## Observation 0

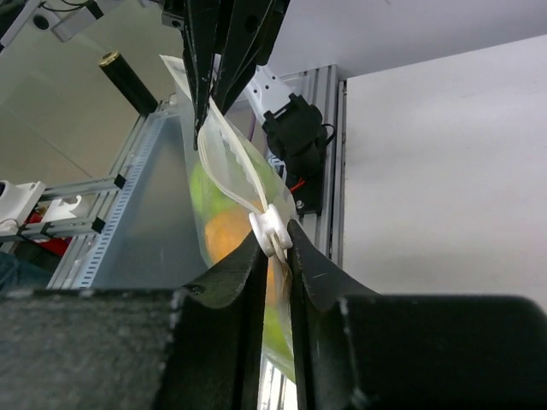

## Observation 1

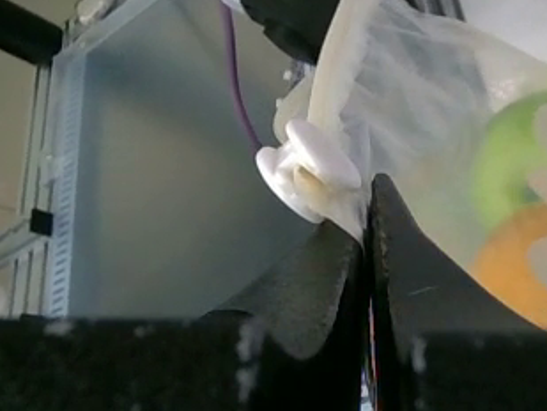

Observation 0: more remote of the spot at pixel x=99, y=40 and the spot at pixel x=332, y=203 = spot at pixel x=99, y=40
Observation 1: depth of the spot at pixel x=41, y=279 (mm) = 823
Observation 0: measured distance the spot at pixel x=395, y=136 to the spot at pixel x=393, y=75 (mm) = 176
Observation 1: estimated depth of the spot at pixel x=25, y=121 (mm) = 975
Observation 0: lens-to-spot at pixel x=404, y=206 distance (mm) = 513
